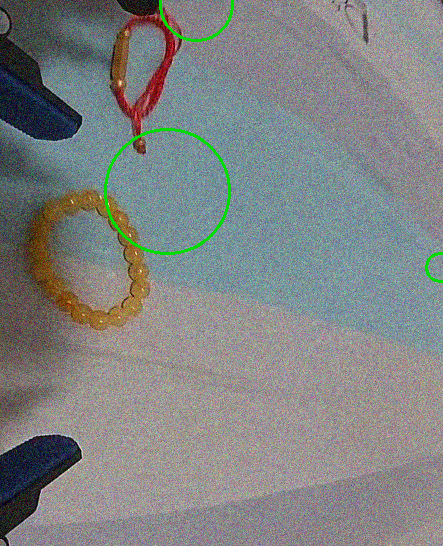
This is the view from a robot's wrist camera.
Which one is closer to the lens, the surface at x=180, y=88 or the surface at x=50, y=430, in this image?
surface at x=50, y=430
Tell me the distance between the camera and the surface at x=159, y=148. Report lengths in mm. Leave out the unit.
196
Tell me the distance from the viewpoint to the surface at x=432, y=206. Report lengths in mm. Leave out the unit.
411
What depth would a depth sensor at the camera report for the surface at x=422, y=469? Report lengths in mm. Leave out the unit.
418
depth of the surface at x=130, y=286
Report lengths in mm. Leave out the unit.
186
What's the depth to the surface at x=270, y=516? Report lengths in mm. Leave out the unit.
254
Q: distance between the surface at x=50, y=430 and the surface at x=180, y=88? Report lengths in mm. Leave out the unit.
208
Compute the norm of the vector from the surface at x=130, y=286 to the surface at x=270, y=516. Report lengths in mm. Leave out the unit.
224
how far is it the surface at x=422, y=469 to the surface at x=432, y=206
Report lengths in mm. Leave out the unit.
362
